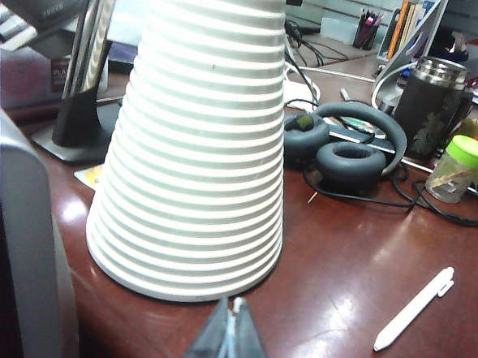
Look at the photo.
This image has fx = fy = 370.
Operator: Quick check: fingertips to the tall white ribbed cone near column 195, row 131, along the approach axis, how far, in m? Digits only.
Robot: 0.154
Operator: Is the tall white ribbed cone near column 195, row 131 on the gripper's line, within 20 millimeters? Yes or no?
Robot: no
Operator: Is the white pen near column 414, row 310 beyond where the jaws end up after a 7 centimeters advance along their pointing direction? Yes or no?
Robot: yes
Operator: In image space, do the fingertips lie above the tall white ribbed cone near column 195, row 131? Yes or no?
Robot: no
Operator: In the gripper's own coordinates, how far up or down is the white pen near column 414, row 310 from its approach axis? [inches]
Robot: 6.8 down
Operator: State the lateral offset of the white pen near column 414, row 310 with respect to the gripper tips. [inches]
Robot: 5.1 right
